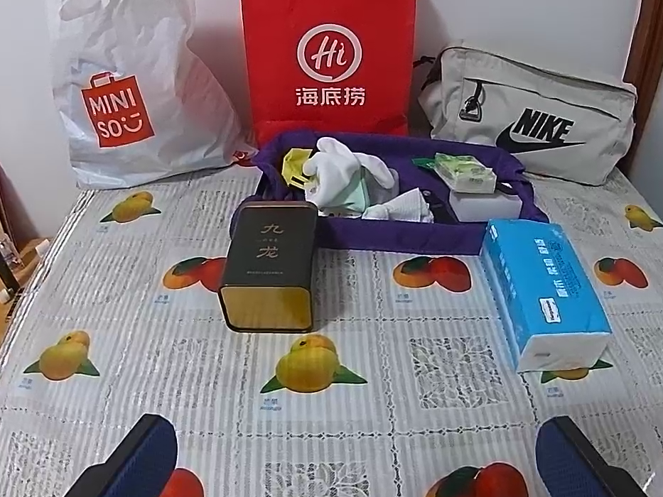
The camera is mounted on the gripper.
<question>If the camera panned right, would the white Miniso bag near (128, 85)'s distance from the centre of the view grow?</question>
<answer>yes</answer>
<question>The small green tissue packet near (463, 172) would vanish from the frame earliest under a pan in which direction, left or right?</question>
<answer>left</answer>
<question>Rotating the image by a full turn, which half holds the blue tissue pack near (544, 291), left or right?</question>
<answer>right</answer>
